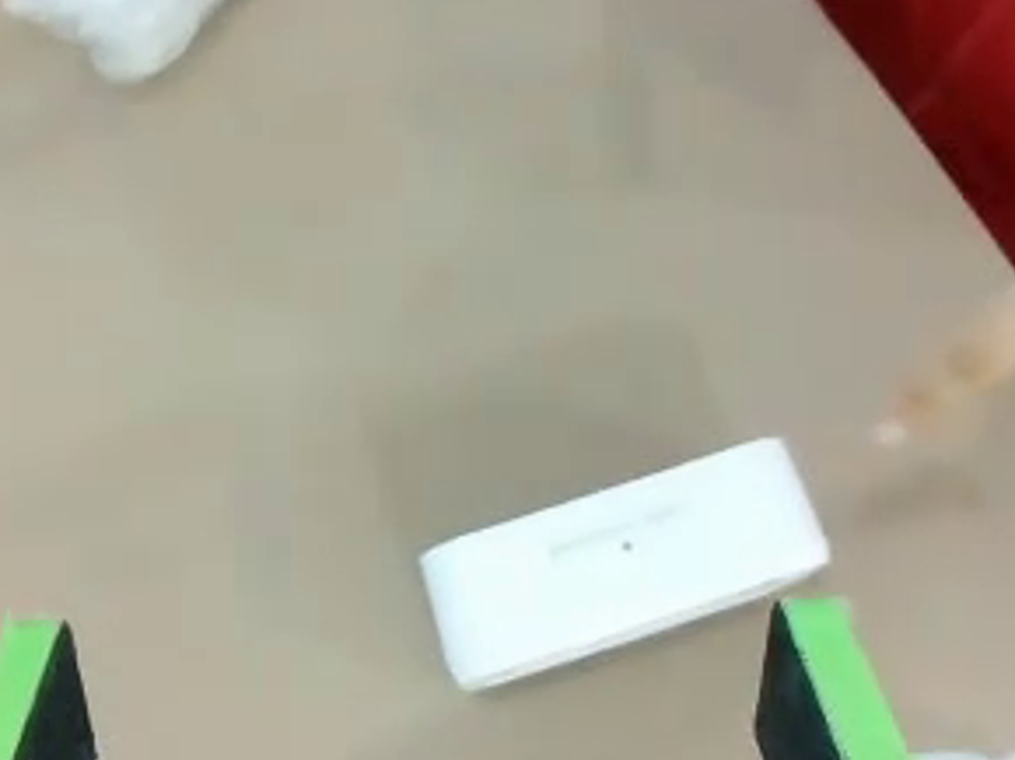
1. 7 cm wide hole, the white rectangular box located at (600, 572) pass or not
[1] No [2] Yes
[2] Yes
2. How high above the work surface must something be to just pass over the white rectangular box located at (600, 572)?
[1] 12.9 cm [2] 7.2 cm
[2] 7.2 cm
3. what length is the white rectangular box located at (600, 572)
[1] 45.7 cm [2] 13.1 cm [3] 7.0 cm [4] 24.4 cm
[2] 13.1 cm
